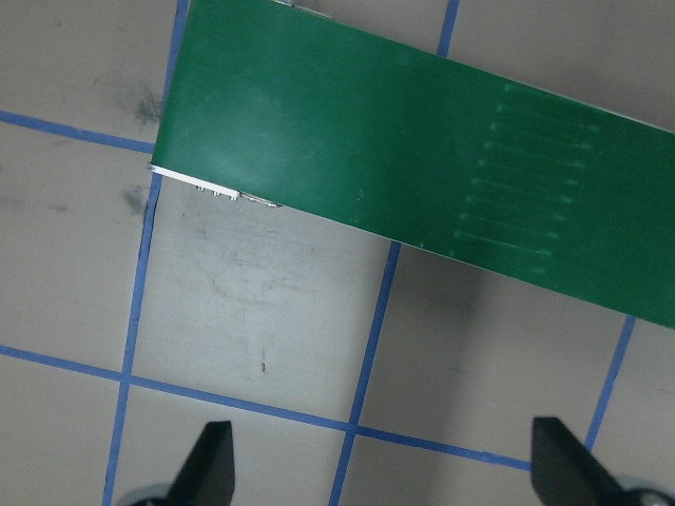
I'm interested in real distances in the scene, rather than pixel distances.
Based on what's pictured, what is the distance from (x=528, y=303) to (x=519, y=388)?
3.50 inches

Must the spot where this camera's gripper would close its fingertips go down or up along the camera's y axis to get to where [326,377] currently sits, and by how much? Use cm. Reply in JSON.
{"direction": "down", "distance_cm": 7.0}

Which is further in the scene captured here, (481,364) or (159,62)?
(481,364)

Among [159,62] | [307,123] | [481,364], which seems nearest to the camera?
[307,123]

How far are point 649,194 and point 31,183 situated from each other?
56.3 centimetres

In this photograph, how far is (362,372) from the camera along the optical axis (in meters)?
0.495

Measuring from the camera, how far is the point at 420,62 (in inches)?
15.22

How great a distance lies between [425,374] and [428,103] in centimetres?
26.4

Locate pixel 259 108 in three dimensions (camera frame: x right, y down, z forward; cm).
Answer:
(-6.6, -11.7, 39.4)

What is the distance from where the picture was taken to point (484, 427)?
0.500 m

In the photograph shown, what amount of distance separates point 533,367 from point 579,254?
0.141 meters

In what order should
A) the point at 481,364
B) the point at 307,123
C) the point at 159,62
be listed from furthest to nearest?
the point at 481,364
the point at 159,62
the point at 307,123

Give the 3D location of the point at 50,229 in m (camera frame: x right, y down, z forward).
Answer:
(-0.291, -0.023, 0.485)

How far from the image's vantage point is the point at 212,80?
1.284 feet

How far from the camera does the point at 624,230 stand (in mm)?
402

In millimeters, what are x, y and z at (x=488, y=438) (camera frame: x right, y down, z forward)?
(151, 191, 501)

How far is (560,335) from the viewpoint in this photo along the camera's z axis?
1.583 feet

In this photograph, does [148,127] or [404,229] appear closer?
[404,229]

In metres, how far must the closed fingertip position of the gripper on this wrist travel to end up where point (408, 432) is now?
0.370

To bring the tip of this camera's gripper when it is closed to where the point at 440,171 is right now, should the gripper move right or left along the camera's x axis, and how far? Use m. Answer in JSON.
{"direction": "right", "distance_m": 0.068}

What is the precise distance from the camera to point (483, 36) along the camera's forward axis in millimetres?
443

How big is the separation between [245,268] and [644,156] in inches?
14.36

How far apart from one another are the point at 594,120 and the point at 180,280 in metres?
0.399

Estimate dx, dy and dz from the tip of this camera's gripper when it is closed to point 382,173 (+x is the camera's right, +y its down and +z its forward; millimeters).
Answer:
(21, -123, 239)

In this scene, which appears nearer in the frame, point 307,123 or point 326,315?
point 307,123

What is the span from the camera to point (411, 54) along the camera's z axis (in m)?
0.386

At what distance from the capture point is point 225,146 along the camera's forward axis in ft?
1.307
